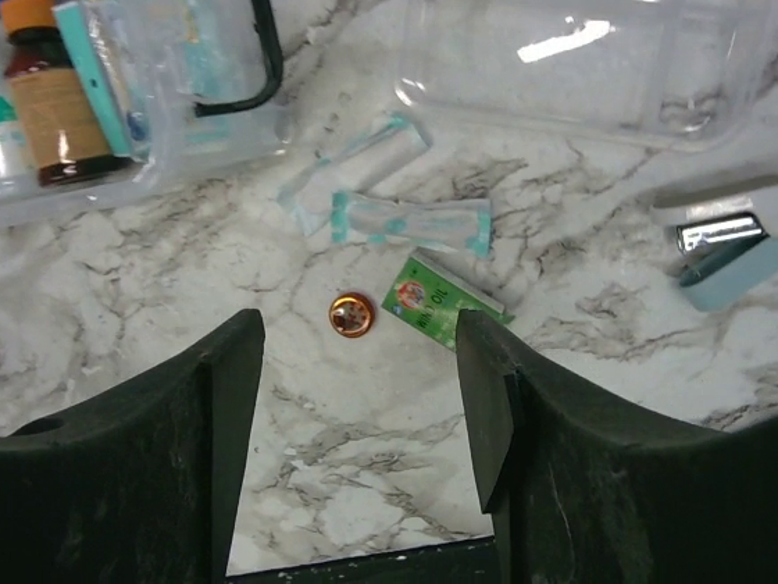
my fingertips and the pale-blue stapler @ (737, 234): how far apart (inches)? Number only.
7.4
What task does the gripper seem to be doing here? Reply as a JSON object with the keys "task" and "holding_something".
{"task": "picking up or sorting small items on a marbled surface", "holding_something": false}
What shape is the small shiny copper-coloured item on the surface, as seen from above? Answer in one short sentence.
It looks round.
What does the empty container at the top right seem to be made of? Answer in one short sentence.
It seems to be made of clear plastic.
